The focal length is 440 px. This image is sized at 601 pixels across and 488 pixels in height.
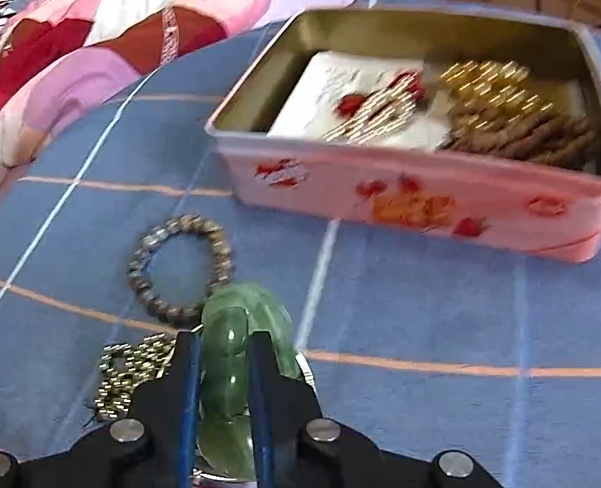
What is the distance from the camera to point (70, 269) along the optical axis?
224mm

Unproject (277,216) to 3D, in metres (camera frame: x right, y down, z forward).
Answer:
(-0.012, -0.014, 0.224)

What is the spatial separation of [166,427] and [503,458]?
12.0 cm

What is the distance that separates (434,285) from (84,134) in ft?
0.90

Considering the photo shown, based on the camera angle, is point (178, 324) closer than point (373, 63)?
Yes

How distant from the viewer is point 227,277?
0.666 ft

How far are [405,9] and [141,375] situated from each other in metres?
0.27

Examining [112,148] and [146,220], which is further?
[112,148]

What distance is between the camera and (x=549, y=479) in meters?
0.12

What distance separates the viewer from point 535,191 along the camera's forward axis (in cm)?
15.5

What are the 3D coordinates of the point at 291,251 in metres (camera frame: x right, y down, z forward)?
(-0.004, 0.004, 0.209)

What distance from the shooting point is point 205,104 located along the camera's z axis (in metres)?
0.30

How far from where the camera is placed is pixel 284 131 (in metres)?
0.26

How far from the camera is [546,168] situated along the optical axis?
0.486 feet

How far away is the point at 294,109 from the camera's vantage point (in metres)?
0.27

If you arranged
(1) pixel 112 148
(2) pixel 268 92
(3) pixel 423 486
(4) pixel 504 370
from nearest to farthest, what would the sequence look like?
(3) pixel 423 486
(4) pixel 504 370
(2) pixel 268 92
(1) pixel 112 148

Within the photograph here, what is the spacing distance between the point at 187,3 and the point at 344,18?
0.50 m

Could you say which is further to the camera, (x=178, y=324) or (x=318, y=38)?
(x=318, y=38)

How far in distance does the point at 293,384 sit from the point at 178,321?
11.2cm

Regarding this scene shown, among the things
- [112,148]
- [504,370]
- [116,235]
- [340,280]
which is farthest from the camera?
[112,148]

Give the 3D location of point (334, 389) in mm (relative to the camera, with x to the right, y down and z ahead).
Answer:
(14, 55, 162)

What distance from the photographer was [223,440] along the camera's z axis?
11.1 centimetres

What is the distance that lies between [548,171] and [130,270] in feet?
0.66
